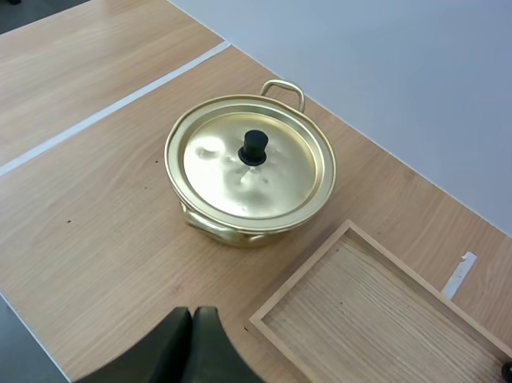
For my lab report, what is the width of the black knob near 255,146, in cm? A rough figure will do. 2 cm
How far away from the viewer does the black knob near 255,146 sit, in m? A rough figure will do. 0.34 m
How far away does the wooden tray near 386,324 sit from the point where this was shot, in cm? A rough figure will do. 36 cm
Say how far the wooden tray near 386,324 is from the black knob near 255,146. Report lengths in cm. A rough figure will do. 21 cm
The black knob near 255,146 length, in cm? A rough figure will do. 3 cm
